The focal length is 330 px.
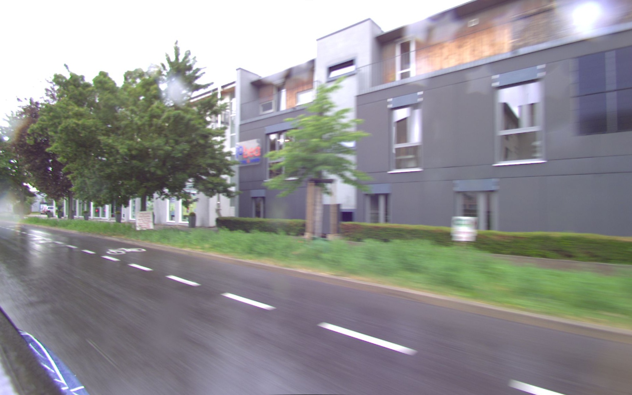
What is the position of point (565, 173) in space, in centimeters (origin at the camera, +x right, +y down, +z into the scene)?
(772, -66, 996)

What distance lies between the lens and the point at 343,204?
1559cm

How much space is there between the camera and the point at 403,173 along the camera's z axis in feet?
43.3

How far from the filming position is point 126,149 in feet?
37.6

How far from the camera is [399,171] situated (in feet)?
44.1

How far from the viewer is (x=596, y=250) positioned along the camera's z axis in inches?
336

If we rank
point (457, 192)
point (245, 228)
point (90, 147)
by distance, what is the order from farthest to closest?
point (245, 228) > point (90, 147) > point (457, 192)

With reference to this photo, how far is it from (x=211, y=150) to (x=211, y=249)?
4912 millimetres

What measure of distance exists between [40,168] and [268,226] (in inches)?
671

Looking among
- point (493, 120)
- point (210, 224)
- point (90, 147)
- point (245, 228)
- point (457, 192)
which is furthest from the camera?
point (210, 224)

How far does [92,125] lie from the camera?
11692 millimetres

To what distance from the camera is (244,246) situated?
9216 mm

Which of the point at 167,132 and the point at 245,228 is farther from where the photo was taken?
the point at 245,228

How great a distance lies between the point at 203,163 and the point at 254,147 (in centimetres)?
599

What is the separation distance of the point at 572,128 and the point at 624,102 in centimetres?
126

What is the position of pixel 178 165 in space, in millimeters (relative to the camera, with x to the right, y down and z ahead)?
(-5508, -1234, 13629)

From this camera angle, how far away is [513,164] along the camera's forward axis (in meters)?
10.8

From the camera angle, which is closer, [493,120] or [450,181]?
[493,120]

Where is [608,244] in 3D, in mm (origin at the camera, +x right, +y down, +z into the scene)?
(7552, 1179, 8347)

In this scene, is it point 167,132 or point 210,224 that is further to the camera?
point 210,224

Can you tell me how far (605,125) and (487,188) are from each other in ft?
11.5

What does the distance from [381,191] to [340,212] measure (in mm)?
2042

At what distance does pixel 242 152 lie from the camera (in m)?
19.7
